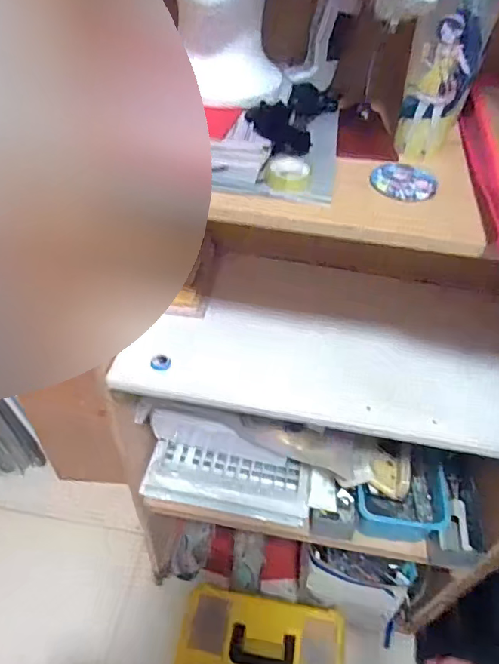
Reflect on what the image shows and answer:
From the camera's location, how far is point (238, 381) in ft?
2.56

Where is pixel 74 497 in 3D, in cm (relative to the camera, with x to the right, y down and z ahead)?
(-53.5, 50.8, 149.8)

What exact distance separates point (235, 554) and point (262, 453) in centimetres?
55.6

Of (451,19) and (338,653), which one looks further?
(338,653)

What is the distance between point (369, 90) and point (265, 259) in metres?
0.33

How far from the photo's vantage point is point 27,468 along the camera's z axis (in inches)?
61.29

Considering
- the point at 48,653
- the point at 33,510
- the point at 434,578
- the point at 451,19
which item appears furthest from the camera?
the point at 33,510

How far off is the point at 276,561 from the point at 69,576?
22.38 inches

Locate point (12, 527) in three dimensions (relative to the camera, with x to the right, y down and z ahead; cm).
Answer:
(-69.8, 57.6, 144.3)

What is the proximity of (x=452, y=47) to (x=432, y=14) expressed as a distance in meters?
0.04

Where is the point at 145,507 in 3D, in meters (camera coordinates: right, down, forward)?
(-0.216, 0.366, 1.015)

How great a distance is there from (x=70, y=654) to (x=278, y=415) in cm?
96.2

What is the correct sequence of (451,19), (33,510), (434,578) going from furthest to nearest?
(33,510), (434,578), (451,19)

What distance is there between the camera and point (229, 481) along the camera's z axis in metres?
0.97

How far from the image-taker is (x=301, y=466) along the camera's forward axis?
965mm

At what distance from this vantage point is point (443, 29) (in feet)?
1.58

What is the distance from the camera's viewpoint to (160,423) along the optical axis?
0.98m

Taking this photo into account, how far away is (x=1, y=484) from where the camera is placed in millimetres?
1518

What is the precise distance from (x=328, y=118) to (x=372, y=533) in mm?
756

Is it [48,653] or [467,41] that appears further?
[48,653]

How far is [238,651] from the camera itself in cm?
112.1

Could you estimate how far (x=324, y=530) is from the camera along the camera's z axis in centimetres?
98.1

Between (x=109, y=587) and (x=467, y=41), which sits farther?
(x=109, y=587)
